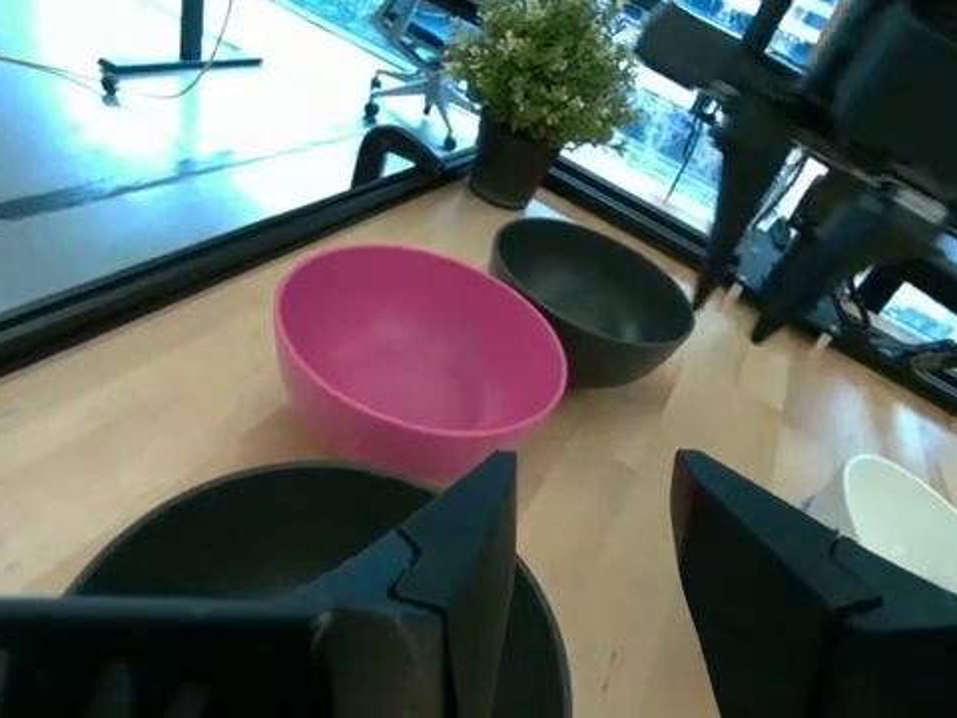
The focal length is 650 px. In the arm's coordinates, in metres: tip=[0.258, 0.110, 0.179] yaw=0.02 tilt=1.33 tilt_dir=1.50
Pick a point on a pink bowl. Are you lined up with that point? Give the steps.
Pink bowl: pixel (421, 358)
Where the gripper would land if it went straight down: below the image
Gap right in the image ~ -0.024 m
Gap up in the image ~ 0.245 m
Image right, in the arm's axes = (cos(yaw), sin(yaw)) = (cos(0.02), sin(0.02)) = (1.000, 0.020)
Image up, in the arm's axes = (-sin(yaw), cos(yaw)) = (-0.020, 1.000)
Move = gap right * image right + gap up * image up = -0.024 * (1.000, 0.020) + 0.245 * (-0.020, 1.000) = (-0.029, 0.245) m
Goal = tip + move = (0.258, 0.110) + (-0.029, 0.245) = (0.229, 0.355) m
Distance to move = sqrt((-0.029)**2 + 0.245**2) = 0.247 m
Lined up (within 0.02 m)? 0.247 >= 0.02, so no
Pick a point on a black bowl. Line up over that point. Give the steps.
Black bowl: pixel (617, 310)
Where the gripper would land if it went straight down: below the image
Gap right in the image ~ 0.114 m
Gap up in the image ~ 0.372 m
Image right, in the arm's axes = (cos(yaw), sin(yaw)) = (cos(0.02), sin(0.02)) = (1.000, 0.020)
Image up, in the arm's axes = (-sin(yaw), cos(yaw)) = (-0.020, 1.000)
Move = gap right * image right + gap up * image up = 0.114 * (1.000, 0.020) + 0.372 * (-0.020, 1.000) = (0.107, 0.374) m
Goal = tip + move = (0.258, 0.110) + (0.107, 0.374) = (0.365, 0.484) m
Distance to move = sqrt(0.107**2 + 0.374**2) = 0.389 m
Lined up before the move (within 0.02 m)? 0.389 >= 0.02, so no
